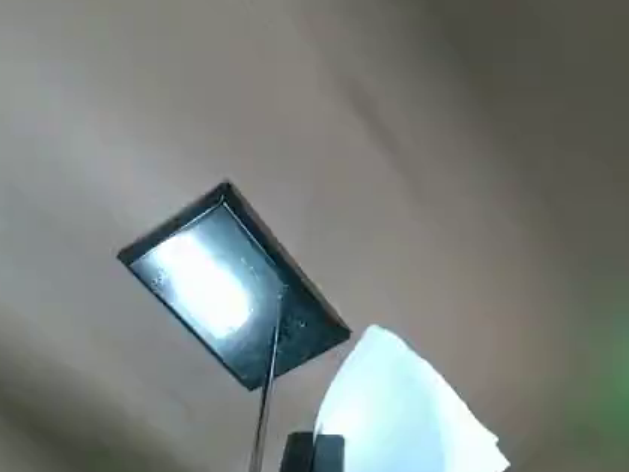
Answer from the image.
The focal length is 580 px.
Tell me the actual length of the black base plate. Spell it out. Twenty centimetres
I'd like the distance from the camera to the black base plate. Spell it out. Fifty-six centimetres
